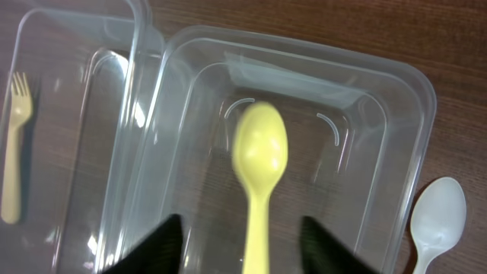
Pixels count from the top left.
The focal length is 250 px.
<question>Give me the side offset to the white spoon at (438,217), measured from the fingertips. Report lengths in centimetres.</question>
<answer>15.3 centimetres right to line up with the white spoon at (438,217).</answer>
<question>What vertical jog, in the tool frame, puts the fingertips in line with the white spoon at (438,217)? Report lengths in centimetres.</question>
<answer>For the arm to point straight at the white spoon at (438,217), its up/down shift in the tool frame is 6.5 centimetres down.</answer>
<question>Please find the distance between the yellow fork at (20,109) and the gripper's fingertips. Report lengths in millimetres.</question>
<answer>292 millimetres.</answer>
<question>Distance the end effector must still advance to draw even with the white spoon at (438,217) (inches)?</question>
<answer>3.0 inches ahead.</answer>
